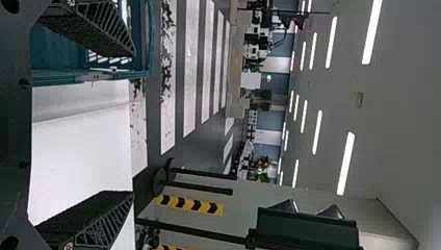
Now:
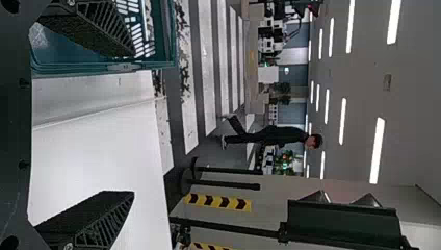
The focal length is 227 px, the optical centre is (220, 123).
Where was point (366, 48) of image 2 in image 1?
[344, 65]
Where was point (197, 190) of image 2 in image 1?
[169, 191]
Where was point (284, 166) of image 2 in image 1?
[259, 171]
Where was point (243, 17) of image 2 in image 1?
[231, 21]
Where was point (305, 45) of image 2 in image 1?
[288, 55]
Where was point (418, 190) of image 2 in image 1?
[379, 203]
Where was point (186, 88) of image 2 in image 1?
[167, 87]
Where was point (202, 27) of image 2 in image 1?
[188, 27]
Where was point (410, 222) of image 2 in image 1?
[369, 233]
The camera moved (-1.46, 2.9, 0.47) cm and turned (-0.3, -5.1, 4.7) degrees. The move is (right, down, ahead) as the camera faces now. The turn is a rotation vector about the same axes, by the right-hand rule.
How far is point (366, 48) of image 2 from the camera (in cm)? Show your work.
Same point in image 1: (344, 65)
Lens distortion: small
With the camera's turn undone = (344, 65) rotated by (0.3, 5.1, -4.7) degrees = (366, 49)
Parallax in y = 49 - 48 = 1 px, too small to triangulate
Estimated depth ≈ 450.1 cm
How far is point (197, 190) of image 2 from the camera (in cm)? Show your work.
Same point in image 1: (169, 191)
Lens distortion: small
With the camera's turn undone = (169, 191) rotated by (0.3, 5.1, -4.7) degrees = (195, 192)
Parallax in x = 195 - 197 = -2 px, too small to triangulate
Estimated depth ≈ 280.2 cm
